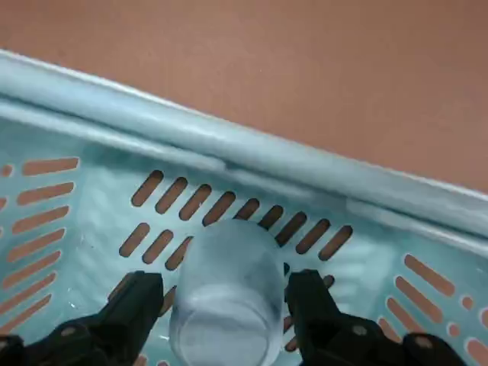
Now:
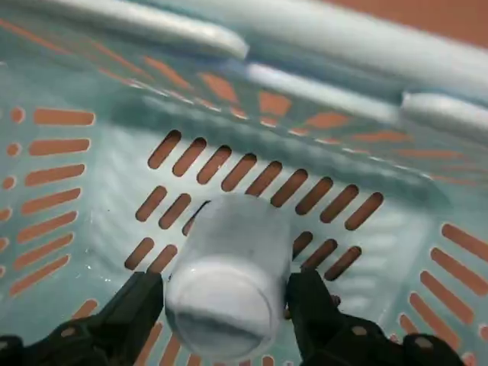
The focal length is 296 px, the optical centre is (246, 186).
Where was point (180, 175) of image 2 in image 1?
[162, 212]
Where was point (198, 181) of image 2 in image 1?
[180, 218]
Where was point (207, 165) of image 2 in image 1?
[189, 202]
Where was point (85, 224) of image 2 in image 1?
[69, 263]
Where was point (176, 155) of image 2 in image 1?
[159, 194]
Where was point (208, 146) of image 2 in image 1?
[189, 185]
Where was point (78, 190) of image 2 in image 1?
[62, 230]
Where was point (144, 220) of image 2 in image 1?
[127, 256]
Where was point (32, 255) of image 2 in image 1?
[15, 299]
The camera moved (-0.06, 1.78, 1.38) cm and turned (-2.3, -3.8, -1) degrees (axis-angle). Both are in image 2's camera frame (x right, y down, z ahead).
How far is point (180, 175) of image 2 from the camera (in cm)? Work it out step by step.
Match in image 1: (162, 212)
Lens distortion: small
Without the rotation = (162, 212) rotated by (2.3, 3.8, 1) degrees = (183, 198)
Disparity in y = 198 - 175 = 23 px
Pixels from centre = 198 - 186 = 12 px
Depth = (focal length · move down - pixels from centre · move ahead) / disparity = (296 · 1.78 - 12 · 1.38) / 23 = (526.88 - 16.56) / 23 = 510.32 / 23 = 22.2 cm
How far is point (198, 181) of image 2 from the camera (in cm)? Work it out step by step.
Match in image 1: (180, 218)
Lens distortion: small
Without the rotation = (180, 218) rotated by (2.3, 3.8, 1) degrees = (200, 205)
Disparity in y = 205 - 181 = 24 px
Pixels from centre = 205 - 186 = 19 px
Depth = (focal length · move down - pixels from centre · move ahead) / disparity = (296 · 1.78 - 19 · 1.38) / 24 = (526.88 - 26.22) / 24 = 500.66 / 24 = 20.9 cm
